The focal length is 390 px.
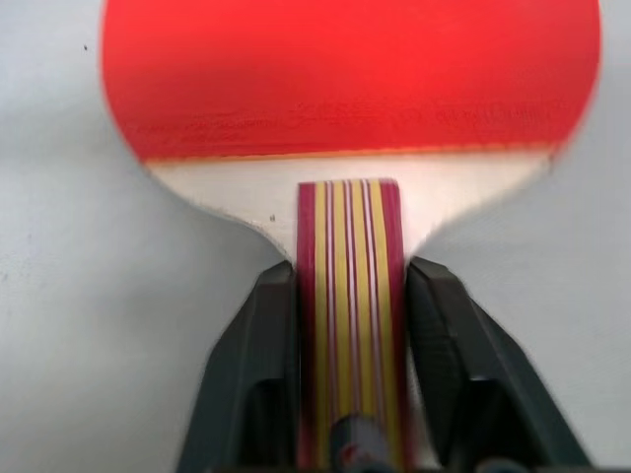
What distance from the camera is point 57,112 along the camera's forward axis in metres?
0.12

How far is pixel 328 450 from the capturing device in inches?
2.89

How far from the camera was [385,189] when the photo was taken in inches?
3.72

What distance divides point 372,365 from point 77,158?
0.10m

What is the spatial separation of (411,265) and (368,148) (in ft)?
0.12

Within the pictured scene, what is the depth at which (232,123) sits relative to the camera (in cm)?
10.3

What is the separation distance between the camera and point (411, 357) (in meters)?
0.08

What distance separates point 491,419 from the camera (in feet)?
0.20

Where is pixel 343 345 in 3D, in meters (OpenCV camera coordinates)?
(0.007, 0.022, 0.078)

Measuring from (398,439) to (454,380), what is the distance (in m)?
0.02

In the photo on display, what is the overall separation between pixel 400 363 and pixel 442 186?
46 mm

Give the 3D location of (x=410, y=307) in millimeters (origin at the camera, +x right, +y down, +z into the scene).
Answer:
(20, 14, 78)

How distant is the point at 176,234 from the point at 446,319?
76 millimetres

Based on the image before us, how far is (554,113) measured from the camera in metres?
0.10

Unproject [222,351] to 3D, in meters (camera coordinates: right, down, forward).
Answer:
(-0.015, 0.019, 0.065)

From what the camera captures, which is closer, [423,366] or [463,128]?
[423,366]

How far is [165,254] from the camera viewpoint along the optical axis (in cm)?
10.8

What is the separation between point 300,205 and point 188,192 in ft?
0.10

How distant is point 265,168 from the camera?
0.10 metres

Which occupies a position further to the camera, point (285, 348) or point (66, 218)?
point (66, 218)

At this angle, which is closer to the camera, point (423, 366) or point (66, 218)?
point (423, 366)
